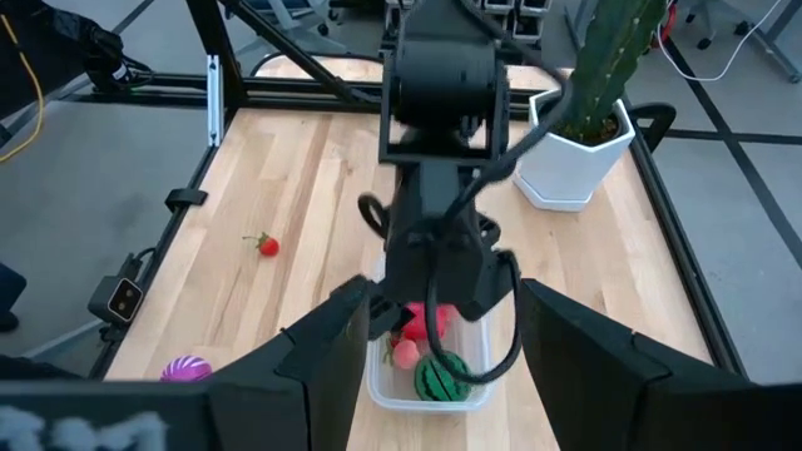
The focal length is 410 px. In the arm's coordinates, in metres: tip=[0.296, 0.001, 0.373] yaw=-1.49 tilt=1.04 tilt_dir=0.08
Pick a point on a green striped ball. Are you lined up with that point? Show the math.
Green striped ball: at (439, 387)
Spot straight below the gripper: below the image
Error right in the image ≈ 0.024 m
Error up in the image ≈ 0.081 m
Image right, in the arm's axes = (cos(yaw), sin(yaw)) = (cos(-1.49), sin(-1.49)) = (0.081, -0.997)
Image up, in the arm's axes = (-sin(yaw), cos(yaw)) = (0.997, 0.081)
Move = error right · image right + error up · image up = 0.024 · (0.081, -0.997) + 0.081 · (0.997, 0.081) = (0.083, -0.017) m
Target = tip + move = (0.296, 0.001) + (0.083, -0.017) = (0.379, -0.016) m
Distance to move = √(0.083² + (-0.017)²) = 0.085 m
Lined up (within 0.02 m)? 0.085 ≥ 0.02, so no
